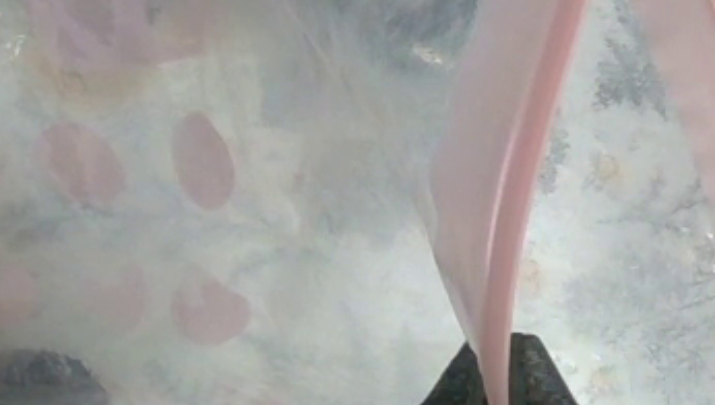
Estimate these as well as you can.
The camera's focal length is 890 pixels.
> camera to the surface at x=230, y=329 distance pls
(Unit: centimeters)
It's about 33.9 centimeters away.
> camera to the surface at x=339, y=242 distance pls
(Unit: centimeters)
It's about 35.2 centimeters away.
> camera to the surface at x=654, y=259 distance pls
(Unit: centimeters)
It's about 38.7 centimeters away.
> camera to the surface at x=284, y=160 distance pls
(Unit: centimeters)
It's about 35.0 centimeters away.
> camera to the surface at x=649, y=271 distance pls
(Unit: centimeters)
It's about 38.5 centimeters away.
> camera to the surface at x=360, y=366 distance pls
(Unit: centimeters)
It's about 35.0 centimeters away.
